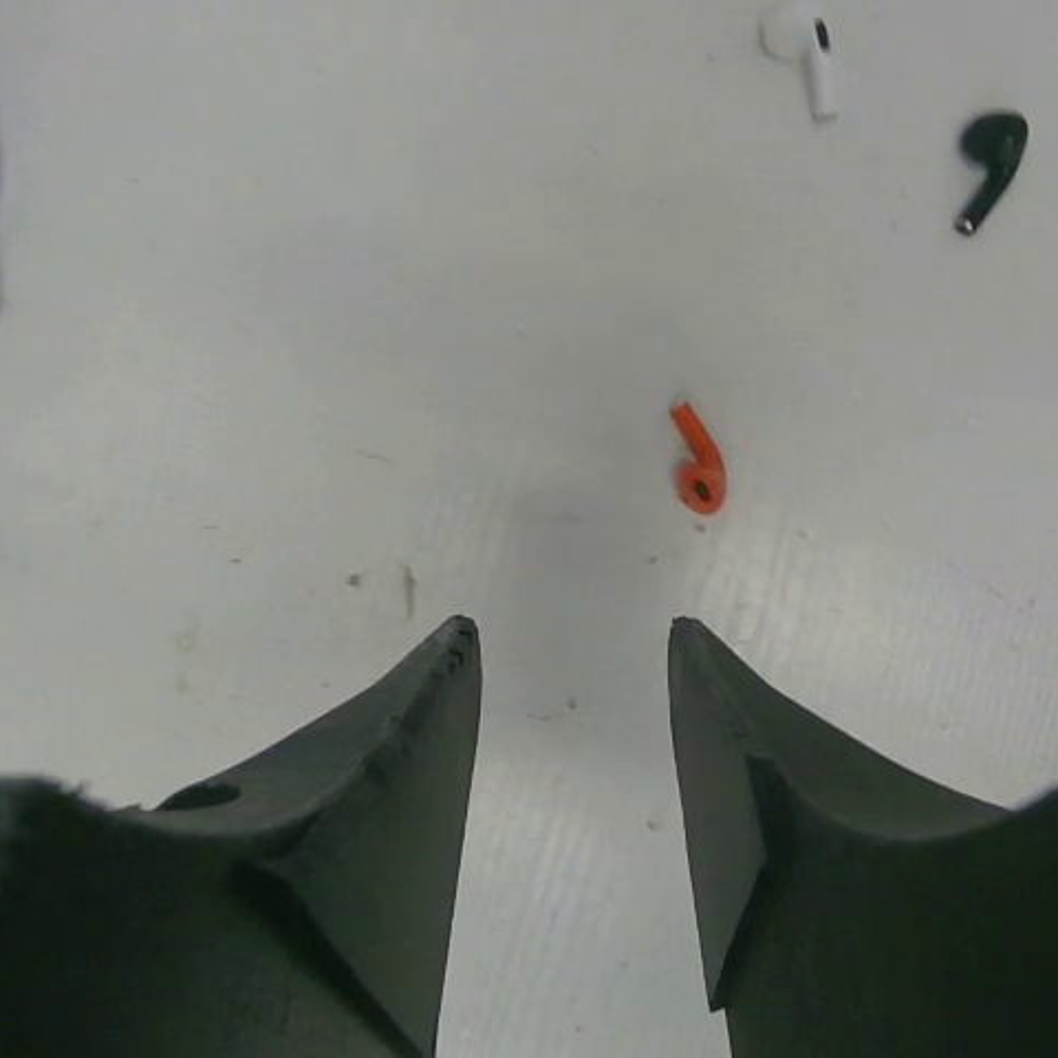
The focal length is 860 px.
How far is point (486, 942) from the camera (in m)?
0.254
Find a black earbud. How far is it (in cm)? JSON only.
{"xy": [992, 142], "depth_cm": 23.3}
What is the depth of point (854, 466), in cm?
24.5
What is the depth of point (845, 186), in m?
0.240
